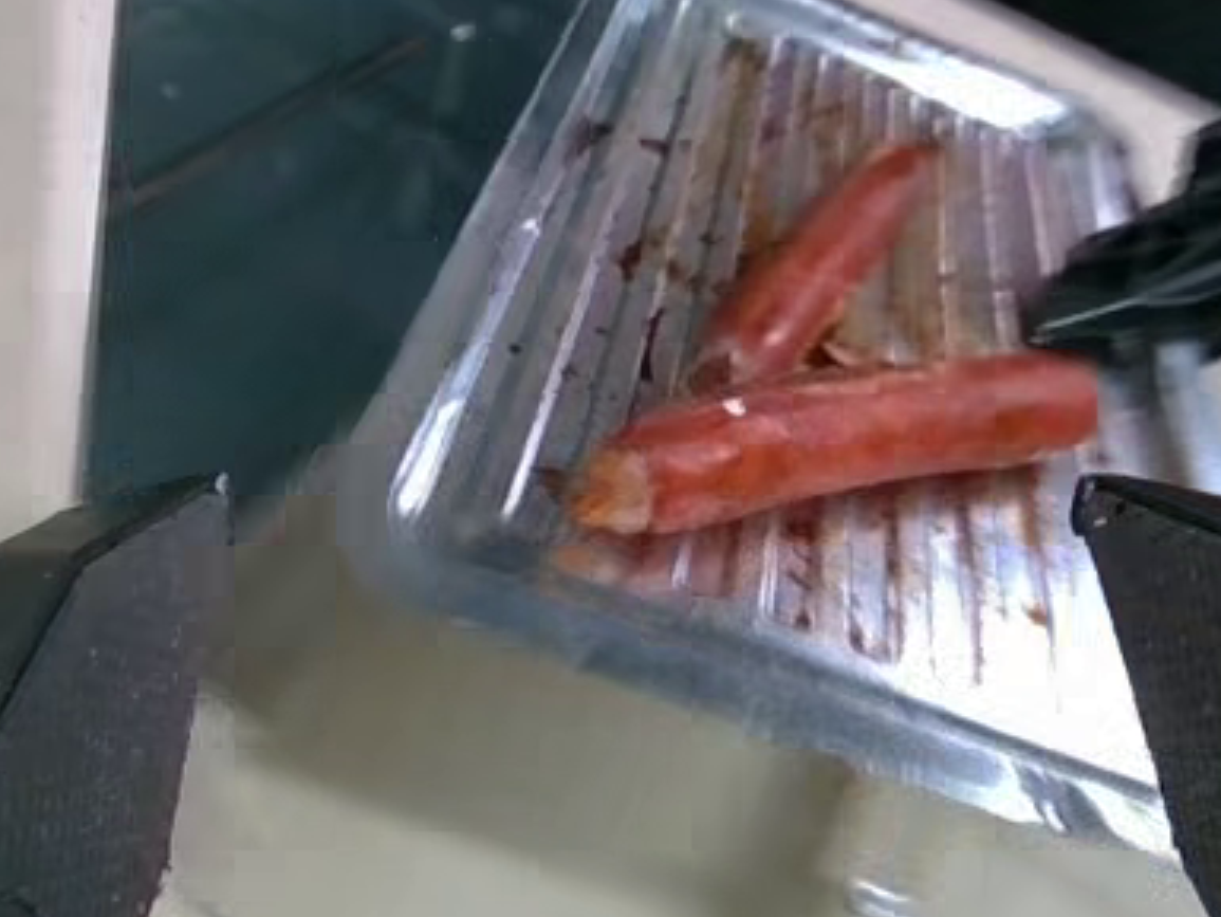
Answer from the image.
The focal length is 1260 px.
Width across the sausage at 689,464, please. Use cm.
I'd put it at 2.0cm.

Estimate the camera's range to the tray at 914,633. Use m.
Its depth is about 0.190m.

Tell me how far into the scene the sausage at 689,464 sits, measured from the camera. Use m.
Approximately 0.187m.

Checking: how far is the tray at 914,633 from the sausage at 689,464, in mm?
43mm or so.

